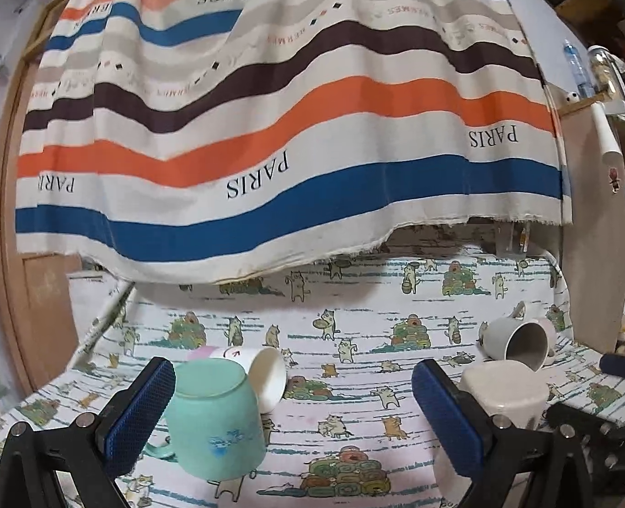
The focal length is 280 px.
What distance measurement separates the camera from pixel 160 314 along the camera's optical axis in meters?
0.45

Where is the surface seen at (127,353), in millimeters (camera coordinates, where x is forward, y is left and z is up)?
(412, 338, -178)

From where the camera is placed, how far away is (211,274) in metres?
0.39

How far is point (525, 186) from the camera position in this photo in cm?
40.1

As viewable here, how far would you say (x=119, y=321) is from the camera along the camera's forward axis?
1.318 ft

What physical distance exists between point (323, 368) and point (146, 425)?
35.3 centimetres

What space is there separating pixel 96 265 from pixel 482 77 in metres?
0.93

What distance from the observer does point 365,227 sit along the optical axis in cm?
36.8

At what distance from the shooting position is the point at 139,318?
1.436 feet

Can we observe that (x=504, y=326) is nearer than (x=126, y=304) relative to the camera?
Yes

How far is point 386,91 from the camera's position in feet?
1.32

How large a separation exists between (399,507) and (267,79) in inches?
23.11

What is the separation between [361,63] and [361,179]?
197 mm

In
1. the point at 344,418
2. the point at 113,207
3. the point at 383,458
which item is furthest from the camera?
the point at 113,207

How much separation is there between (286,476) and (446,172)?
44.7 centimetres

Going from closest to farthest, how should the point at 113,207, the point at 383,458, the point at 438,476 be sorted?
the point at 438,476 < the point at 383,458 < the point at 113,207

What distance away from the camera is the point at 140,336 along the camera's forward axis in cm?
43.2

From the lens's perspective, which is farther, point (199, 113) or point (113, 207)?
point (199, 113)

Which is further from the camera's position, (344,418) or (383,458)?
(344,418)

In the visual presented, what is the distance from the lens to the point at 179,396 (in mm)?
177

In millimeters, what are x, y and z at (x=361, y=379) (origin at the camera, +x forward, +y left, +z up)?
(359, -70, -172)

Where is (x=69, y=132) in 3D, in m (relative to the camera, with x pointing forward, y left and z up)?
(0.419, 0.544, 0.300)

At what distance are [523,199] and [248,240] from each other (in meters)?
0.49
